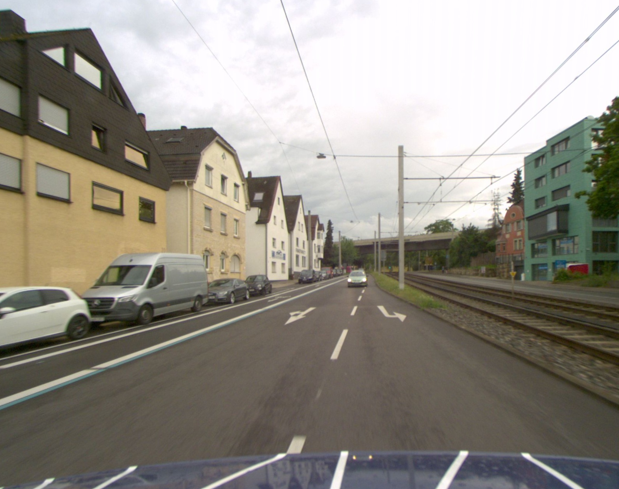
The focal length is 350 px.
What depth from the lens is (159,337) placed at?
1029cm

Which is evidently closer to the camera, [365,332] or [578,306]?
[365,332]

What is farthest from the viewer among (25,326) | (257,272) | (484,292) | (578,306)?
(257,272)

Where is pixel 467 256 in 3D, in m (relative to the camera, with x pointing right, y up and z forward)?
(31.64, -2.43, 67.01)

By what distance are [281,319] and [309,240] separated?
59.0m

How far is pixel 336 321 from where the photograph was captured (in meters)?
11.5

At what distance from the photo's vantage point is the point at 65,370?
6.98 meters

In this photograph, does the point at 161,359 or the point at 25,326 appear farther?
the point at 25,326

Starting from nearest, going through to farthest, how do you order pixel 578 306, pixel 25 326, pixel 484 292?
1. pixel 25 326
2. pixel 578 306
3. pixel 484 292

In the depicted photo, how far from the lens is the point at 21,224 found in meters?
14.7

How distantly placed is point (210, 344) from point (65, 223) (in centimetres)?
1128

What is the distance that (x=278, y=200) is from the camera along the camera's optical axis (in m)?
46.8

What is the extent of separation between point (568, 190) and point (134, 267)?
1831 inches

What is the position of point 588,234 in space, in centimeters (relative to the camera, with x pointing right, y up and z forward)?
(3104, 120, 3626)

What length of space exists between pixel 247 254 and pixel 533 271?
39.6 meters

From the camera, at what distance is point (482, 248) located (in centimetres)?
6691

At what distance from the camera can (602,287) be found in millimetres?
25297

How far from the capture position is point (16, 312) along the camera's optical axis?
8.41m

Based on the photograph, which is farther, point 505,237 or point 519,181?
point 519,181

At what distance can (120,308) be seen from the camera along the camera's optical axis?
11472mm

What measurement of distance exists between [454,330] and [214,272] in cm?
2324

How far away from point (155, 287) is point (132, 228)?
896cm

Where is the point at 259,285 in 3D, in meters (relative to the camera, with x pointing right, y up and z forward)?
(-3.34, -2.98, 25.28)
